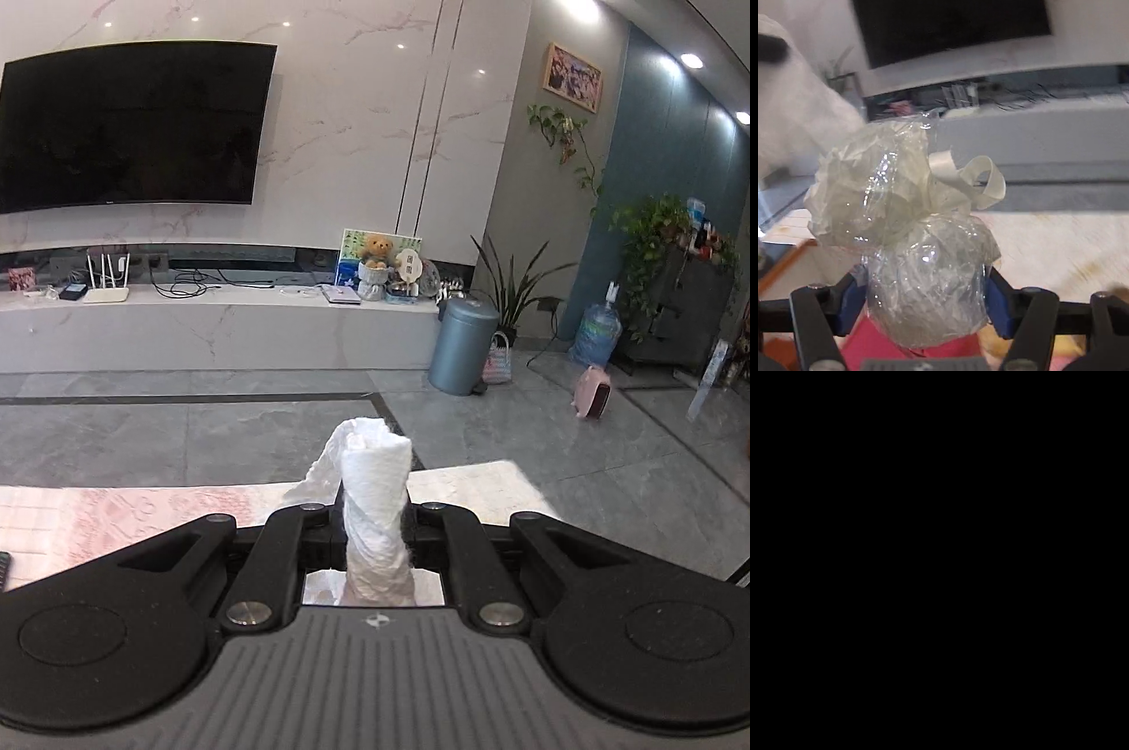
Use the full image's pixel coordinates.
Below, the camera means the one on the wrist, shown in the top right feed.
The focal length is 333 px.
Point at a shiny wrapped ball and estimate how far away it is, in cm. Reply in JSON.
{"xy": [925, 294], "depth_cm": 11.1}
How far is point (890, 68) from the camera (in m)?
2.14
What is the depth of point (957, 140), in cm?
191.2
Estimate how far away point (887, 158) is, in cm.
12.5
